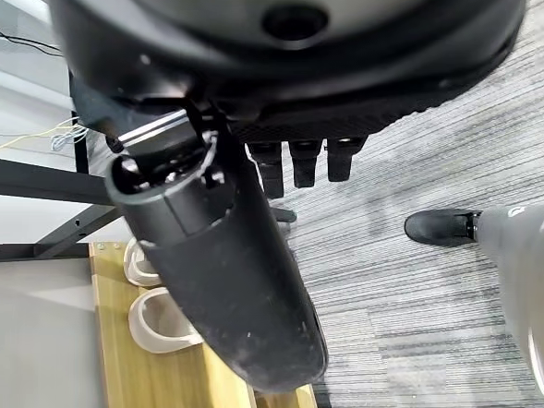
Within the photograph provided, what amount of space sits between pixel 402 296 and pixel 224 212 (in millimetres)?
618

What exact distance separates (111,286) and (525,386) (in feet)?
2.471

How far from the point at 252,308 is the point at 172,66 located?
0.205 ft

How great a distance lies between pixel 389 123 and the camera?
0.216 feet

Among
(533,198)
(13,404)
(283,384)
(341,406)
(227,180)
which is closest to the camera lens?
(227,180)

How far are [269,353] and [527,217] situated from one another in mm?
259

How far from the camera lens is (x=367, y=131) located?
69 mm

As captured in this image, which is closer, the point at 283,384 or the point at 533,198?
the point at 283,384

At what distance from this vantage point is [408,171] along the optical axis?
59.0 cm

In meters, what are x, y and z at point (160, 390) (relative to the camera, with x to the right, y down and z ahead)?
(-0.194, 0.323, 0.469)

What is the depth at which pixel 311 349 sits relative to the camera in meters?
0.094

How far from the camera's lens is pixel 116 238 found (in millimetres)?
540

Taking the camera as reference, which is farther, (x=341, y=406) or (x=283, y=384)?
(x=341, y=406)

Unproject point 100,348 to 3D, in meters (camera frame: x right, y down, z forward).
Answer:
(-0.293, 0.246, 0.462)

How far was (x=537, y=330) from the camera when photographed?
0.177m

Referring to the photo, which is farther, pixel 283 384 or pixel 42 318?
pixel 42 318

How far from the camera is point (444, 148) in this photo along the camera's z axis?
562 millimetres

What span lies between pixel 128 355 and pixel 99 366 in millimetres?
51

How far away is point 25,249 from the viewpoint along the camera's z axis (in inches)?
17.54

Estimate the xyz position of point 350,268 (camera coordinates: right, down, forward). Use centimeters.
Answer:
(18.0, 14.7, 63.7)

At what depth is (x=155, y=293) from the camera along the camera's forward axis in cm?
42.5

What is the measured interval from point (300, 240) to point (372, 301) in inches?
8.43

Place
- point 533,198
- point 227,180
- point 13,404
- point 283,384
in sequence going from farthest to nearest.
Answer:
point 533,198, point 13,404, point 283,384, point 227,180
